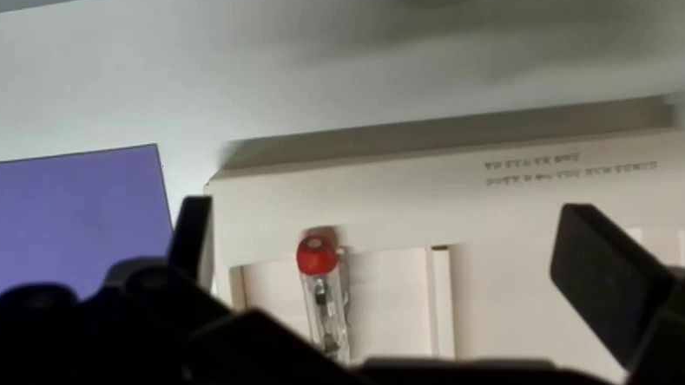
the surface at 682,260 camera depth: 27.9cm
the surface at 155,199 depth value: 27.3cm
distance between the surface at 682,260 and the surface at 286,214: 16.3cm
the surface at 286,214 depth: 25.7cm
